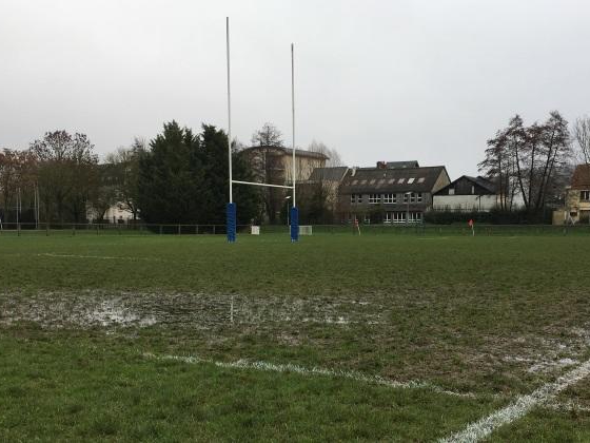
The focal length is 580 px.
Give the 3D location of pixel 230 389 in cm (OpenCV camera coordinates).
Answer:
(-54, 140, 483)

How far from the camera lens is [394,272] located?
15.4m

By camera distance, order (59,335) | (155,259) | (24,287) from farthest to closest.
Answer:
1. (155,259)
2. (24,287)
3. (59,335)

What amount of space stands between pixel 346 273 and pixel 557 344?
894 cm

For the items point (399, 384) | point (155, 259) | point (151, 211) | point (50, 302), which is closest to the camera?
point (399, 384)

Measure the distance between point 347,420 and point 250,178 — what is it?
56.6m

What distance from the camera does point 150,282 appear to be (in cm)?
1372

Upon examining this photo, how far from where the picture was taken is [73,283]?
13.6 meters

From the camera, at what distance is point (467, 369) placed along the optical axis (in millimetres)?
5411

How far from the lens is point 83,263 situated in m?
19.3

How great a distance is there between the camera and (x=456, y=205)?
76.8 m

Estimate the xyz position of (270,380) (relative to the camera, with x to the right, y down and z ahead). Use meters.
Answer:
(-0.22, 1.40, 5.10)

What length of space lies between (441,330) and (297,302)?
134 inches

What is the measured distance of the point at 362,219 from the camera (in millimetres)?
69976

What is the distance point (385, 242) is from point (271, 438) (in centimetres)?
3187

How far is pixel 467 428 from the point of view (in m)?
3.83

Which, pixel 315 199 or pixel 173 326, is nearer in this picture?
pixel 173 326

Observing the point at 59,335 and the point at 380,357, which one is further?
the point at 59,335

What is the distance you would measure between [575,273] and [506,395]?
11498 mm

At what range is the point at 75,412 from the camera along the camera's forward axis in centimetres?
432

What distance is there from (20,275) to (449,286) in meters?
10.8

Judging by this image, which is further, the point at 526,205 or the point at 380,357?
the point at 526,205

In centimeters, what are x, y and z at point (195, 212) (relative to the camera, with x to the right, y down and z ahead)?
(-952, -86, 5588)
